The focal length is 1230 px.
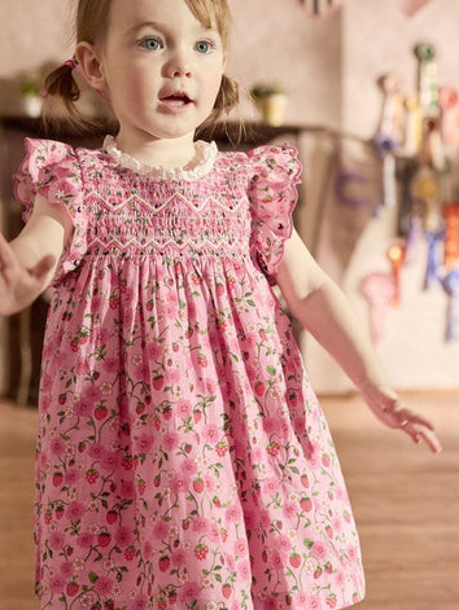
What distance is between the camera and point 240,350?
1366 millimetres

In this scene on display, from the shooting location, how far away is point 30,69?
6288 mm

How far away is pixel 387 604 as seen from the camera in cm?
236

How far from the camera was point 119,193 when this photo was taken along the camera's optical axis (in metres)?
1.38

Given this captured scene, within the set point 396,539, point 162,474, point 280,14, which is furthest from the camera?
point 280,14

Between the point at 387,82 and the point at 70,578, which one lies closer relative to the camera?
the point at 70,578

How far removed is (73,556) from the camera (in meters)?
1.32

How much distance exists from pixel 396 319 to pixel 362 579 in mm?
5292

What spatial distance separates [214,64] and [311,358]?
5.21m

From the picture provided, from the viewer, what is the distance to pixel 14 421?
17.6 ft

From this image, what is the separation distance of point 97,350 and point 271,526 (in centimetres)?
27

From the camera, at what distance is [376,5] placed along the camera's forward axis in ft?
21.5

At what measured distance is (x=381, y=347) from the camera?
6650 mm

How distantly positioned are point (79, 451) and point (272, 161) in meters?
0.42

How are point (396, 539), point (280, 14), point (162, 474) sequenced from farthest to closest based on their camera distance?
1. point (280, 14)
2. point (396, 539)
3. point (162, 474)

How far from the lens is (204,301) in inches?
53.6

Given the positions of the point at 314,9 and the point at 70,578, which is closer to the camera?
the point at 70,578

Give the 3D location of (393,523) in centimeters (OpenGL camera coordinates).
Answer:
(42, -55, -313)

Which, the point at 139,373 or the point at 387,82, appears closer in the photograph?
the point at 139,373

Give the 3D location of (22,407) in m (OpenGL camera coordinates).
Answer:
(-1.00, -0.49, -5.94)

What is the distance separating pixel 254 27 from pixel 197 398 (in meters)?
5.31

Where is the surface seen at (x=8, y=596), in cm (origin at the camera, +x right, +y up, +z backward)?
(-43, -57, -240)

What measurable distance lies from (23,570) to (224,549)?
141cm
